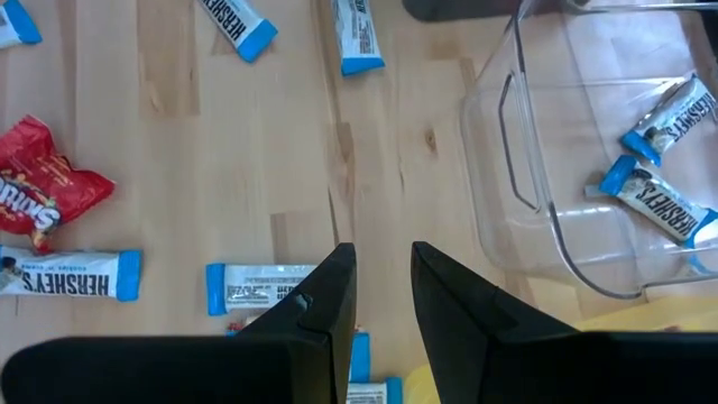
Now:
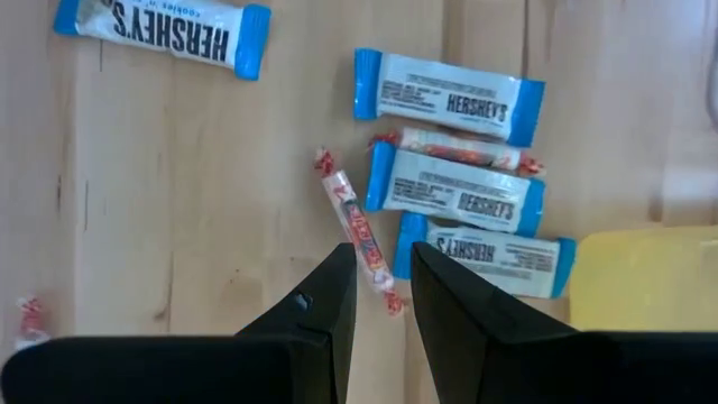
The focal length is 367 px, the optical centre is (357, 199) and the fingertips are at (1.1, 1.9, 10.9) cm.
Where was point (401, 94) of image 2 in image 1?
[241, 293]
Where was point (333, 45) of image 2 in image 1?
[192, 263]
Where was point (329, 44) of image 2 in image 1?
[189, 263]
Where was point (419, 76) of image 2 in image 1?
[253, 278]
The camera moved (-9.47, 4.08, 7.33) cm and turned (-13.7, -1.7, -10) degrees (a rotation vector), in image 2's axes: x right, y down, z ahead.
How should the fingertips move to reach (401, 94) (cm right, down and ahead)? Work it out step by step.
Same point in image 1: (241, 293)
Lens distortion: small
Corrected for the turn = (241, 293) rotated by (13.7, 1.7, 10) degrees = (249, 184)
Shift in x = 249 - 401 = -152 px
Pixels from centre = 249 - 357 = -108 px
Depth = (focal length * move right - pixels from centre * move ahead) / shift = (367 * (-9.47) - (-108) * 7.33) / (-152) = (-3475.49 - (-791.64)) / (-152) = -2683.85 / (-152) = 17.7 cm
Right of the camera = (x - centre x) * depth / focal length = (401 - 357) * 17.7 / 367 = 2.1 cm
Down from the camera = (y - centre y) * depth / focal length = (94 - 199) * 17.7 / 367 = -5.1 cm
Offset = (right, down, depth) - fingertips = (2.1, -5.1, 17.7) - (1.1, 1.9, 10.9) = (1.0, -7.0, 6.8) cm
Between the fingers? no
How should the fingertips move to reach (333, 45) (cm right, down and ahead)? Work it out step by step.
Same point in image 1: (192, 263)
Lens distortion: small
Corrected for the turn = (192, 263) rotated by (13.7, 1.7, 10) degrees = (205, 147)
Shift in x = 205 - 333 = -128 px
Pixels from centre = 205 - 357 = -152 px
Depth = (focal length * move right - pixels from centre * move ahead) / shift = (367 * (-9.47) - (-152) * 7.33) / (-128) = (-3475.49 - (-1114.16)) / (-128) = -2361.33 / (-128) = 18.4 cm
Right of the camera = (x - centre x) * depth / focal length = (333 - 357) * 18.4 / 367 = -1.2 cm
Down from the camera = (y - centre y) * depth / focal length = (45 - 199) * 18.4 / 367 = -7.7 cm
Offset = (right, down, depth) - fingertips = (-1.2, -7.7, 18.4) - (1.1, 1.9, 10.9) = (-2.3, -9.6, 7.5) cm
Between the fingers? no
